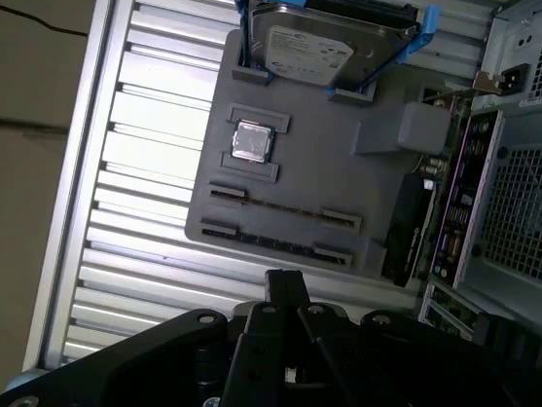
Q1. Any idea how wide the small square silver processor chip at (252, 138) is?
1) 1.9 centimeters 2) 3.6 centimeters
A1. 2)

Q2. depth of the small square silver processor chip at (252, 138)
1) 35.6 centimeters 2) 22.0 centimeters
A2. 1)

